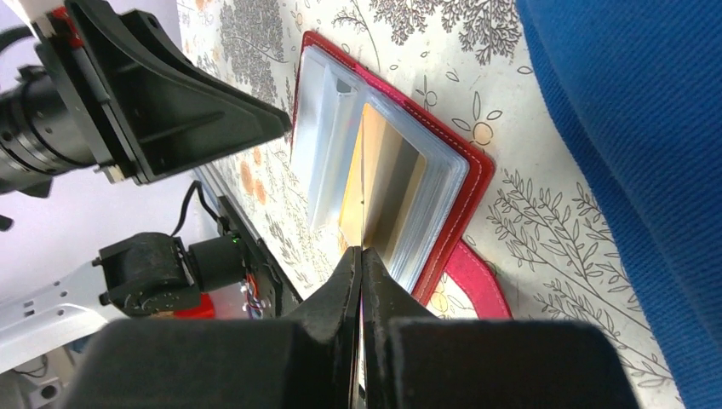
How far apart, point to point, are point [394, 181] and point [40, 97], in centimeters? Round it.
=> Roughly 21 centimeters in a straight line.
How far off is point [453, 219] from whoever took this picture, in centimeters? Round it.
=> Around 16 centimeters.
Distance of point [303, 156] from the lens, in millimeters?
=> 262 millimeters.
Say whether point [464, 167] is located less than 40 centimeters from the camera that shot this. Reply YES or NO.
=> YES
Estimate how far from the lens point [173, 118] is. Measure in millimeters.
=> I'd estimate 211 millimeters.
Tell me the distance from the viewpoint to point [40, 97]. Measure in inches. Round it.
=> 8 inches.
